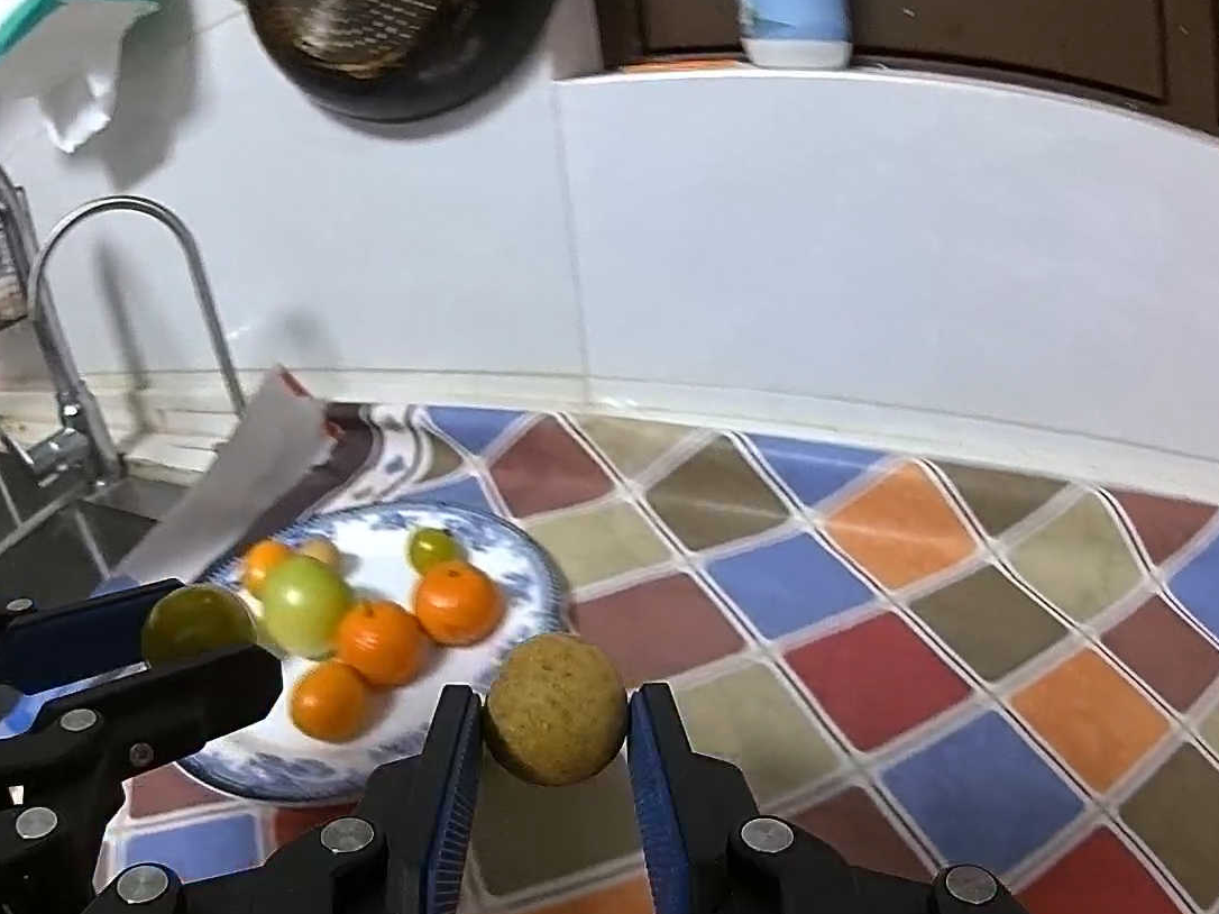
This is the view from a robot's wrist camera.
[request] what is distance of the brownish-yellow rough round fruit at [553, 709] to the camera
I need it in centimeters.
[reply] 11.1 cm
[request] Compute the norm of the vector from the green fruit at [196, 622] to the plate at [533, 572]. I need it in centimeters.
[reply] 22.1 cm
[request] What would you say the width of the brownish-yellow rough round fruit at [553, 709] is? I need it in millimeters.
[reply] 24 mm
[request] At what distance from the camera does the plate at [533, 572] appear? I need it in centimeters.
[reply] 35.0 cm
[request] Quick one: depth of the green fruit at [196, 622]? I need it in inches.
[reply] 5.5 in
